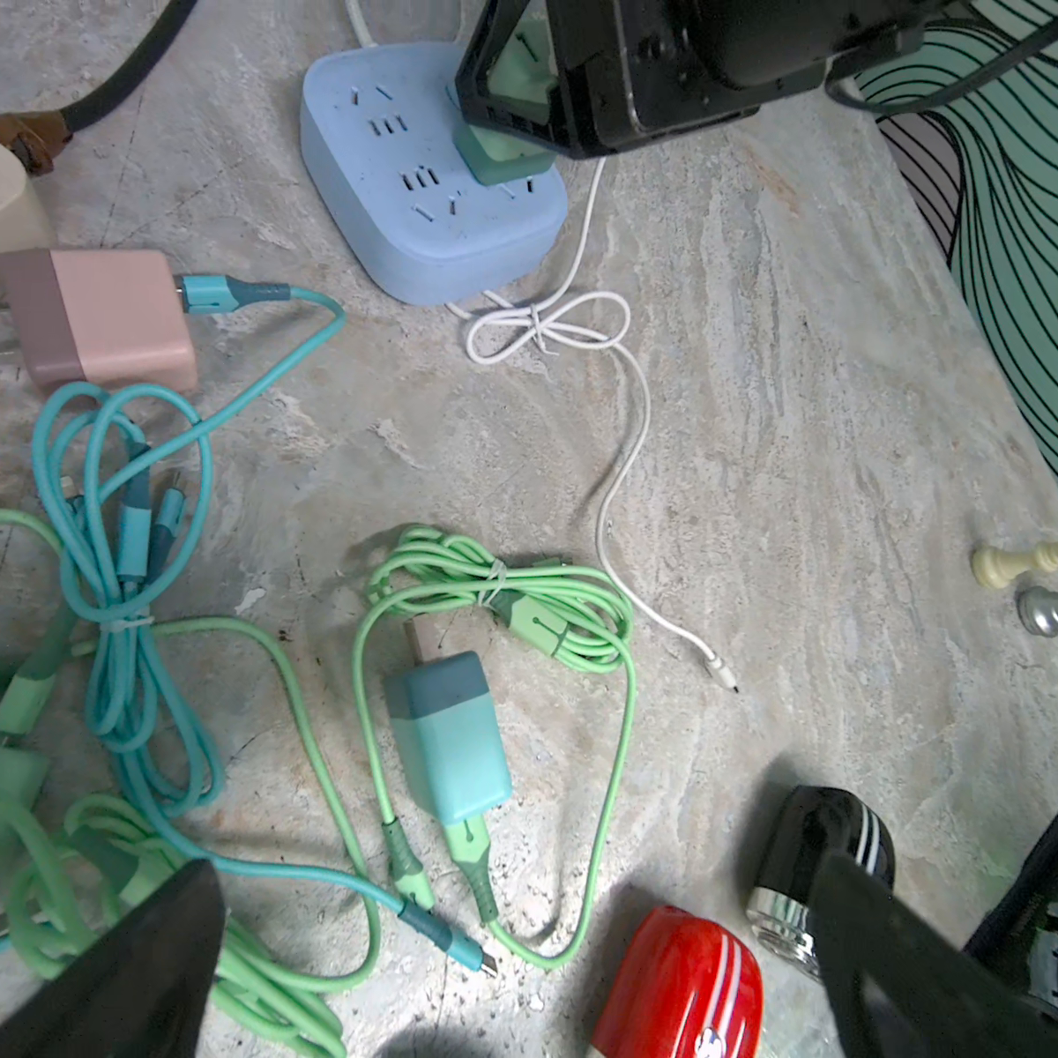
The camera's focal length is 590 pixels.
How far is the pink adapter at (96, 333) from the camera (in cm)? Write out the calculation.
Real size ≈ 4.2 cm
Opposite edges: (96, 249), (96, 383)
Size in pixels = 383 - 249 = 134 px
Depth = focal length × real size / size in pixels = 590 × 4.2 / 134 = 18.5 cm
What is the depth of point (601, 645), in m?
0.235
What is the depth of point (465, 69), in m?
0.221
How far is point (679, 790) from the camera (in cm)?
25.4
